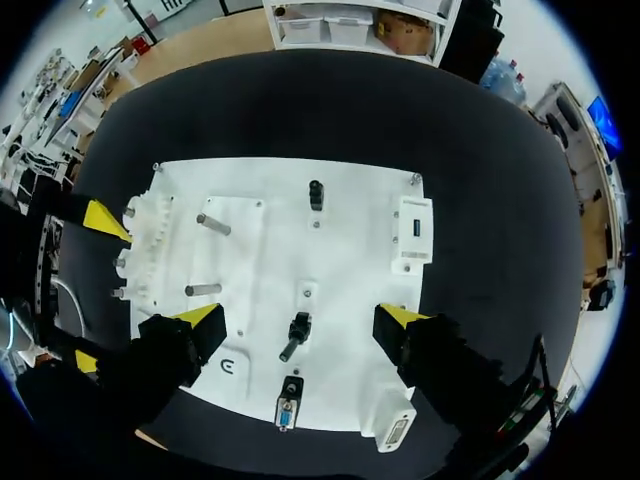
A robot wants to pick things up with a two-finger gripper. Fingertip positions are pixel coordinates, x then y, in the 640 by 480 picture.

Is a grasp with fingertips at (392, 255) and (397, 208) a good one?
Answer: No

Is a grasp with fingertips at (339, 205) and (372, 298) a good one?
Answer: No

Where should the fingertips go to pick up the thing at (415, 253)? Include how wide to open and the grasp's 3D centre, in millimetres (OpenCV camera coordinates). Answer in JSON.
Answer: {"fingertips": [[378, 230], [436, 237]], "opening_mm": 50, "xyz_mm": [78, 0, 152]}

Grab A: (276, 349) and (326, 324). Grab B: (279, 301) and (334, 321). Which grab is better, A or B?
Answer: A

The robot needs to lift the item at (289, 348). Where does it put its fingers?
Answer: [[275, 326], [322, 337]]

